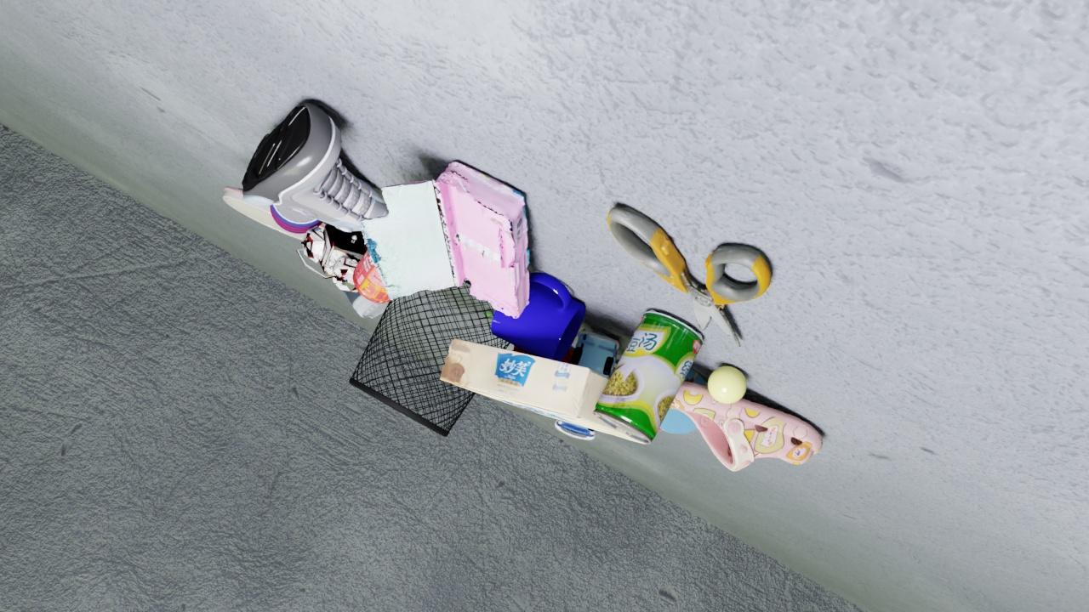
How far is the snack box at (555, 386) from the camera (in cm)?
90.2
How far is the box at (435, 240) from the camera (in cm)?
77.3
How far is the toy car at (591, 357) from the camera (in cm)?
101.2
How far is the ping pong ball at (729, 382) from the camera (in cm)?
82.8
